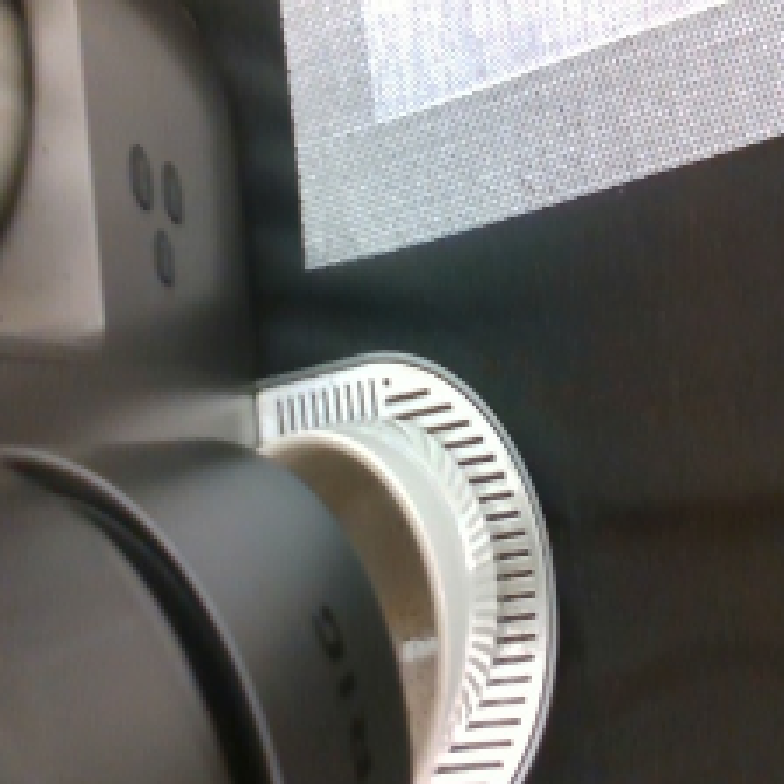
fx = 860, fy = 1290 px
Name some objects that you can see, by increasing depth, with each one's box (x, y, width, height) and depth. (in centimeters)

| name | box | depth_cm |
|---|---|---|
| gray coffee machine | [0, 0, 556, 784] | 14.0 |
| white cup | [266, 424, 231, 360] | 28.5 |
| gray woven placemat | [284, 0, 500, 266] | 40.3 |

